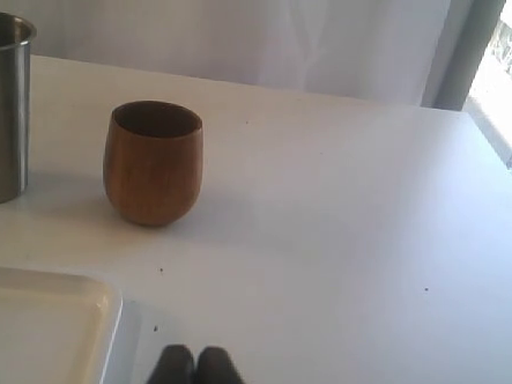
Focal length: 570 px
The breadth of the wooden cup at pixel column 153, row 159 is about 0.071m.
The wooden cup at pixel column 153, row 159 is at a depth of 0.394m.
